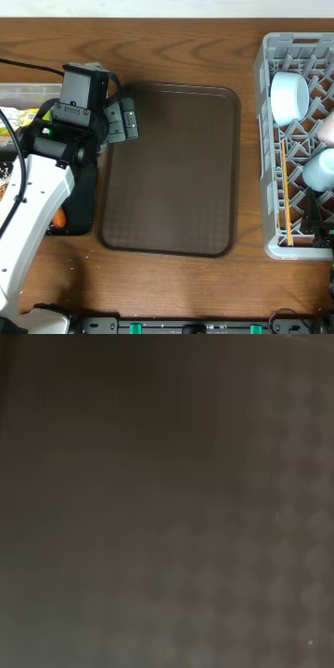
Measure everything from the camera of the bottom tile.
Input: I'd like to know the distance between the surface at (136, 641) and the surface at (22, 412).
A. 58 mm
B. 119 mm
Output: B.
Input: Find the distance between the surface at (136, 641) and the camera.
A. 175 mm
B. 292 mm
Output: B.
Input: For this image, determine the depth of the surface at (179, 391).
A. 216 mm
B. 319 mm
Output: B.
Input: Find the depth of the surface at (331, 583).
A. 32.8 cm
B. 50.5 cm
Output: A.
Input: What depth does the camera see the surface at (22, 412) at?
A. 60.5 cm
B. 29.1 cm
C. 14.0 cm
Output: B.
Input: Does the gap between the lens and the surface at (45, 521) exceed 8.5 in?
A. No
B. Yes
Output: B.
